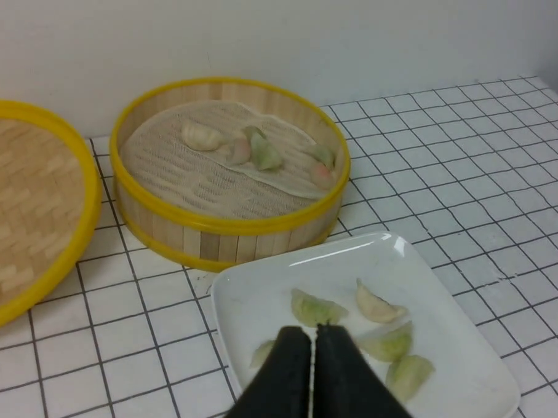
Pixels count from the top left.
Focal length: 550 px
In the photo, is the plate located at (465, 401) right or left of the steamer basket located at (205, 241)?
right
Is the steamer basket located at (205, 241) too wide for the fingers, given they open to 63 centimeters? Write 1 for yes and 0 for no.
0
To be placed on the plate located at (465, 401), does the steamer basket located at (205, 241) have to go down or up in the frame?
down
